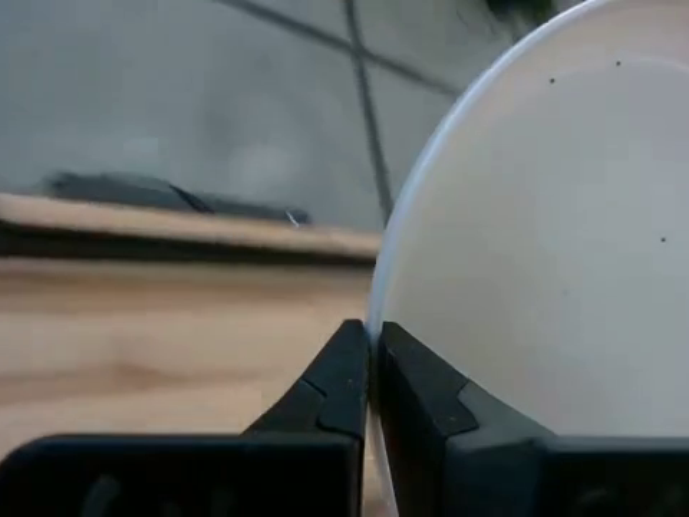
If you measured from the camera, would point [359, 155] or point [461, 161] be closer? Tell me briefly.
Out of point [359, 155] and point [461, 161], closest to the camera is point [461, 161].
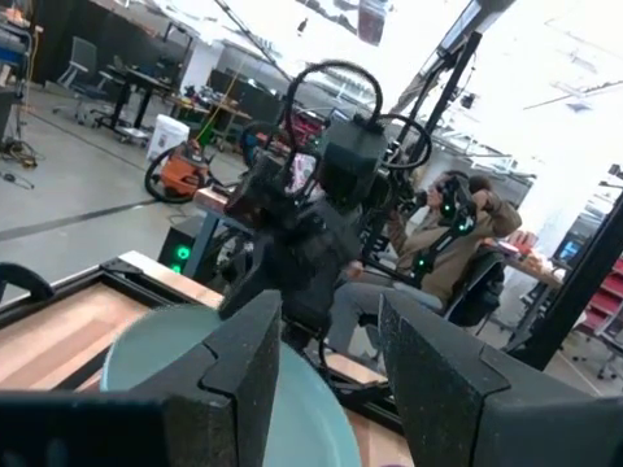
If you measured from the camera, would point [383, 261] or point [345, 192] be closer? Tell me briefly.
Out of point [383, 261] and point [345, 192], closest to the camera is point [345, 192].
